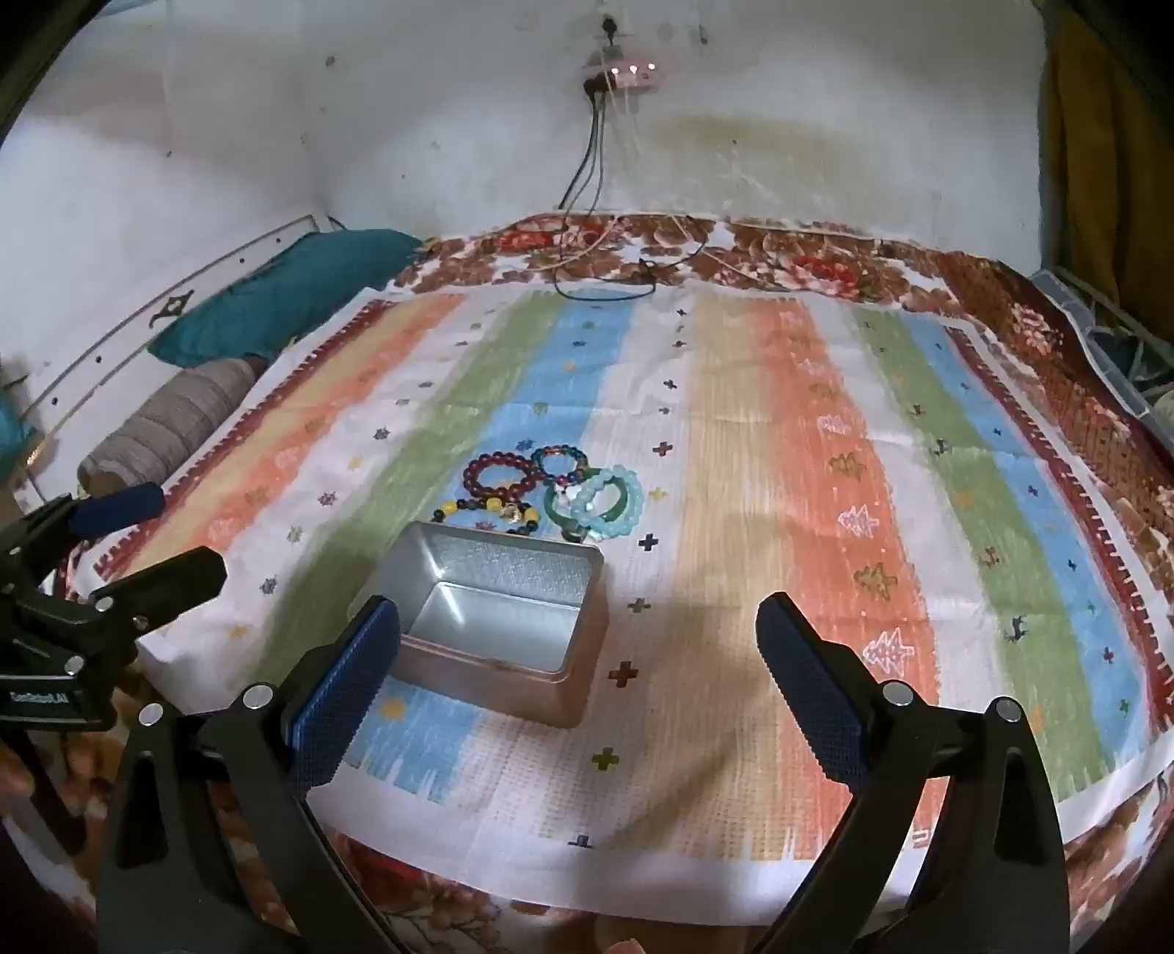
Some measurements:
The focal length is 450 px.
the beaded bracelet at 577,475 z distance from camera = 41.9 cm
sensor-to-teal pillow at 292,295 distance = 75.2 cm
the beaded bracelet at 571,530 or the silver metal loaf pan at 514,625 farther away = the beaded bracelet
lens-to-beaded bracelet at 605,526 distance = 36.9 cm
